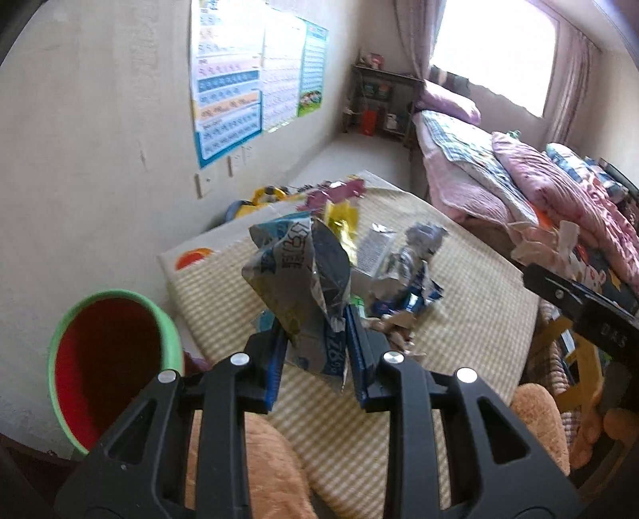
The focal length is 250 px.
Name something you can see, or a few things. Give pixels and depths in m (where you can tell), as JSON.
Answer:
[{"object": "striped mat", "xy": [459, 331], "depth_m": 0.297}, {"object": "green-rimmed red bin", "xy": [108, 359]}, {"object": "shelf", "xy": [380, 104], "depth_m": 2.183}, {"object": "orange plush", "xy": [539, 419]}]

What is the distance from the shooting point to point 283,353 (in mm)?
92

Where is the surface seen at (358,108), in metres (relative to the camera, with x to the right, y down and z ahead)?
(0.416, -1.452, 2.187)

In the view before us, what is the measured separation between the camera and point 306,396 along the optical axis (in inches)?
9.00

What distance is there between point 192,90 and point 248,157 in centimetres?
43.0

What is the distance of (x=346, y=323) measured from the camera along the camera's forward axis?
0.10 m

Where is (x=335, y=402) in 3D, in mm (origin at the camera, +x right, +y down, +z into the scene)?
(18, 162, 226)

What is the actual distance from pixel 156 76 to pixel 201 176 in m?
0.37

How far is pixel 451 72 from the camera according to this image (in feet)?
5.90

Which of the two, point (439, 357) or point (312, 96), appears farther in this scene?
point (312, 96)

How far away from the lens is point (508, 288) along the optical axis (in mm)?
363

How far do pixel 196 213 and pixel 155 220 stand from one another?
0.587ft

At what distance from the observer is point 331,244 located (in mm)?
97

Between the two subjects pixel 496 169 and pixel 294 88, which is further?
pixel 294 88

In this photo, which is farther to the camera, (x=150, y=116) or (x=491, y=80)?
(x=491, y=80)

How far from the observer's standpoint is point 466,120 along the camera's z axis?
1.67 meters

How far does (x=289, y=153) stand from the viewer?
1297 millimetres

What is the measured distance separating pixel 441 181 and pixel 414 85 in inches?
79.87
